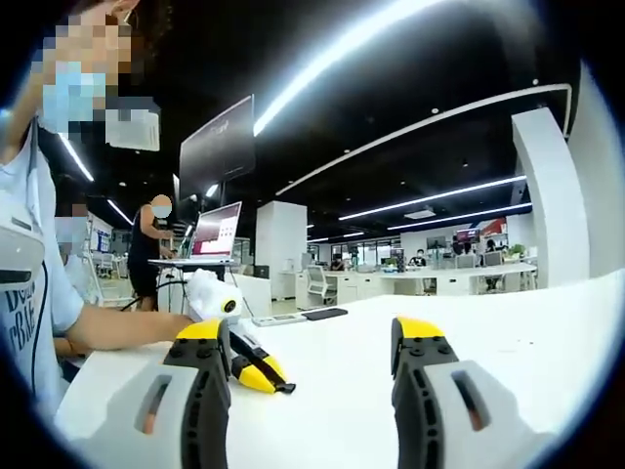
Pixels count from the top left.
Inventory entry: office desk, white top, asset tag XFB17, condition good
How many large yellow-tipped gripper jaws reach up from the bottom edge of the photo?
There are two large yellow-tipped jaws.

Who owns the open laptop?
Can't tell from the photo

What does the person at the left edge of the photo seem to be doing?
Handling a gripper-like device at a table

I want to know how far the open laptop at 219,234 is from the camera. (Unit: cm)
~82.3 cm.

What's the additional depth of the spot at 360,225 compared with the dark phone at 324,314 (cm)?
~453.4 cm.

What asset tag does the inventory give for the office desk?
The office desk's asset tag is XFB17.

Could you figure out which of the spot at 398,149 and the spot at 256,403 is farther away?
The spot at 398,149.

